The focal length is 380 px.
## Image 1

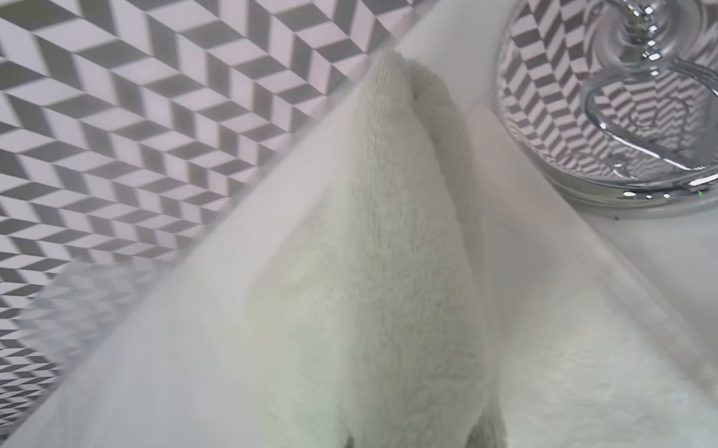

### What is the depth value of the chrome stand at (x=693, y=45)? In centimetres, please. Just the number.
16.9

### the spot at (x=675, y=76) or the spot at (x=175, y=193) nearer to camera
spot at (x=675, y=76)

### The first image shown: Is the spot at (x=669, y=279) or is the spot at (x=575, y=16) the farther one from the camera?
spot at (x=575, y=16)

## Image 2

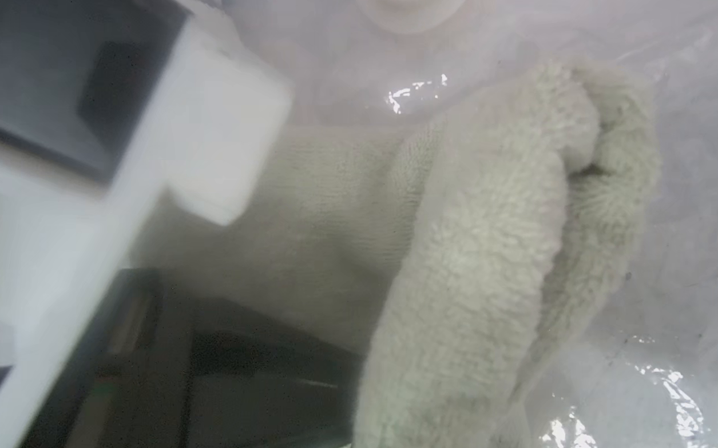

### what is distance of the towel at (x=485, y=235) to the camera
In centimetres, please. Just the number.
6.9

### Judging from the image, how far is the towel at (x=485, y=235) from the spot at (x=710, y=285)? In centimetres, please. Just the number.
10.8

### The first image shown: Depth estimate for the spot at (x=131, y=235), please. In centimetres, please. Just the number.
39.6

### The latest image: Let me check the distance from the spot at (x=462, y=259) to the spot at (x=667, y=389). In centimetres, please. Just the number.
11.4

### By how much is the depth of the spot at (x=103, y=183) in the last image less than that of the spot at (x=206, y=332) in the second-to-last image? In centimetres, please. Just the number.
26.5

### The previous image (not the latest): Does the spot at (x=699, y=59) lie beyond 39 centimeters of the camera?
no

